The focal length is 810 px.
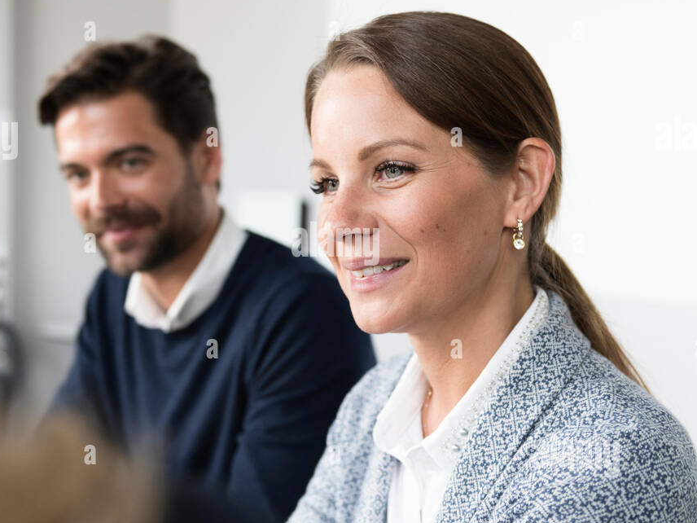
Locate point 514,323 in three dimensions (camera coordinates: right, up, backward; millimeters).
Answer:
(133, -49, -653)

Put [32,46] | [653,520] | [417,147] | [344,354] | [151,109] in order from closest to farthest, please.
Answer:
[653,520]
[417,147]
[344,354]
[151,109]
[32,46]

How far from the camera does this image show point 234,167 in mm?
2022

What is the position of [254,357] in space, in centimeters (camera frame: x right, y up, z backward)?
(-11, -12, -99)

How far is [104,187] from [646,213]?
0.77 metres

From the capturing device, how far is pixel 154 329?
43.9 inches

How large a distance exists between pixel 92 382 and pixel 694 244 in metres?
0.85

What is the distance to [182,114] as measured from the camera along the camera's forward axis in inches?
47.3

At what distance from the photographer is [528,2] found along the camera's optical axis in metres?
1.11

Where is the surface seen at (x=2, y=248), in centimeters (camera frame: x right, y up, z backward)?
(-93, 4, -217)

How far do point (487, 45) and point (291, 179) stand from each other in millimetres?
1225

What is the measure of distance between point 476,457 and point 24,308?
6.32 feet

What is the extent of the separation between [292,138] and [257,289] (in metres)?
0.85

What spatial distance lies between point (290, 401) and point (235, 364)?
9 cm

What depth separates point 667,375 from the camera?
110 centimetres

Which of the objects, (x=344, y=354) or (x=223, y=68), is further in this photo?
(x=223, y=68)

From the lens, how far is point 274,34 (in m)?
1.83

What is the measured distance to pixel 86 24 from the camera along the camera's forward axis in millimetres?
2242

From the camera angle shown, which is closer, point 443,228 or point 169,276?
point 443,228

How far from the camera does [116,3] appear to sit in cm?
231

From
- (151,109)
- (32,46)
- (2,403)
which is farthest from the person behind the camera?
(32,46)

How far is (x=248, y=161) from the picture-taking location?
1.97m

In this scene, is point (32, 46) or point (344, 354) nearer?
point (344, 354)
